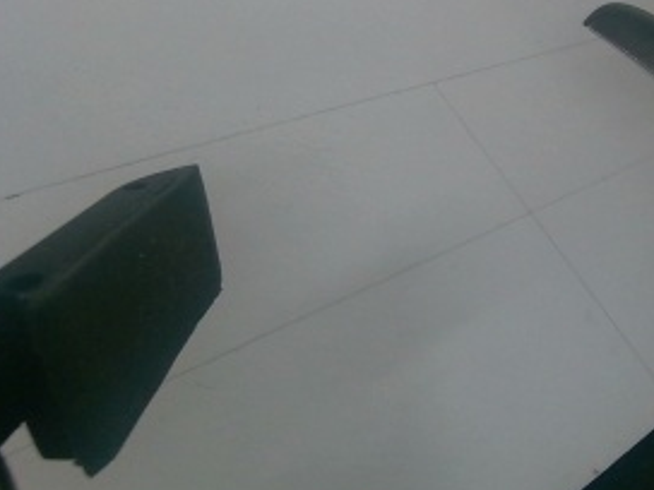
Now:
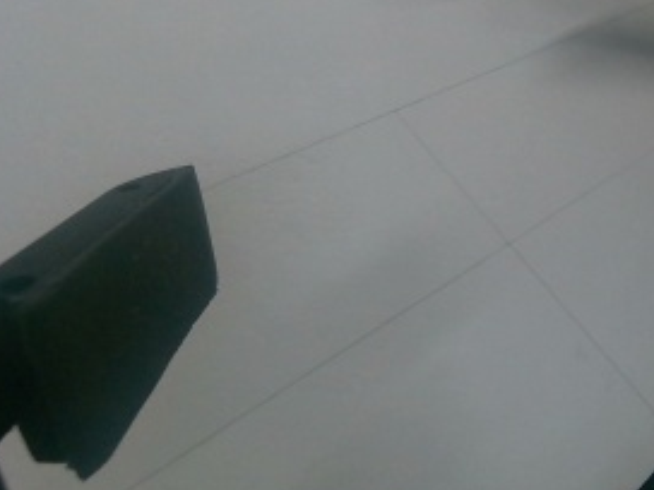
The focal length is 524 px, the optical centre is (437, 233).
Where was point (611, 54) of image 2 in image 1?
[641, 57]
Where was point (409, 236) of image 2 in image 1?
[438, 194]
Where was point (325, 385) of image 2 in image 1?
[350, 314]
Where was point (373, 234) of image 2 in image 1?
[405, 188]
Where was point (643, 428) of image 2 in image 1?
[641, 393]
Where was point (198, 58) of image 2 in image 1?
[257, 14]
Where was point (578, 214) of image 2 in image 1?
[597, 196]
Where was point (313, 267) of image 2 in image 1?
[347, 210]
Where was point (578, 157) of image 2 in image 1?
[601, 145]
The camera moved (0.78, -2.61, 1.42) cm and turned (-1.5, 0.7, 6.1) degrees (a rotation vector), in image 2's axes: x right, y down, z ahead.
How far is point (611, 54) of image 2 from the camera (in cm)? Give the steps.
Match in image 1: (641, 57)
Lens distortion: small
Without the rotation = (641, 57) rotated by (1.5, -0.7, -6.1) degrees = (615, 22)
Shift in y = 22 - 54 = -32 px
Pixels from centre = 22 - 233 = -211 px
Depth = (focal length × move down - pixels from centre × move ahead) / shift = (524 × (-2.61) - (-211) × 1.42) / (-32) = (-1367.64 - (-299.62)) / (-32) = -1068.02 / (-32) = 33.4 cm
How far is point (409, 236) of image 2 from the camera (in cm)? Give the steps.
Match in image 1: (438, 194)
Lens distortion: small
Without the rotation = (438, 194) rotated by (1.5, -0.7, -6.1) degrees = (427, 181)
Shift in y = 181 - 236 = -55 px
Pixels from centre = 181 - 233 = -52 px
Depth = (focal length × move down - pixels from centre × move ahead) / shift = (524 × (-2.61) - (-52) × 1.42) / (-55) = (-1367.64 - (-73.84)) / (-55) = -1293.8 / (-55) = 23.5 cm
